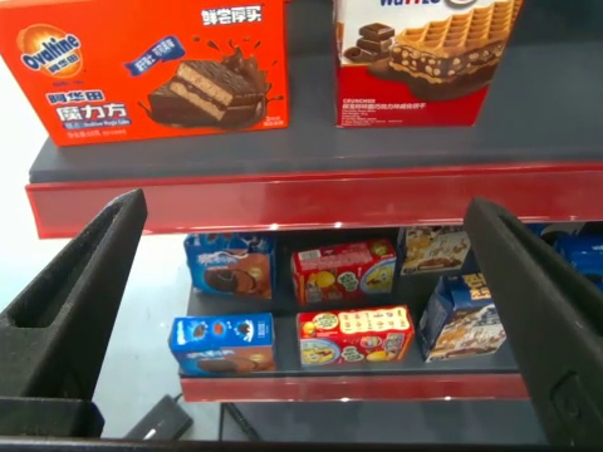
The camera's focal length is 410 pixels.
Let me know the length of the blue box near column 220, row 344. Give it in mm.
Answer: roughly 128 millimeters
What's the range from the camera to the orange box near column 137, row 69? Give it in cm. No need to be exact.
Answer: roughly 24 centimeters
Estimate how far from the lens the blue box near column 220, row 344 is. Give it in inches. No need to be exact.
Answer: roughly 20 inches
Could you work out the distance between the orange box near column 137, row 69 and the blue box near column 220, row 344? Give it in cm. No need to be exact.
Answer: roughly 35 centimeters
